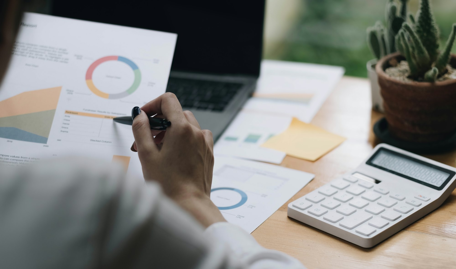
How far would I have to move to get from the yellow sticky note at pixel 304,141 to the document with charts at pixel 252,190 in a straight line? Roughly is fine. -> Roughly 0.15 meters.
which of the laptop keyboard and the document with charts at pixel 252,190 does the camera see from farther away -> The laptop keyboard is farther.
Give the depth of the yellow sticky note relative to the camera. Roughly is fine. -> Its depth is about 0.79 meters.
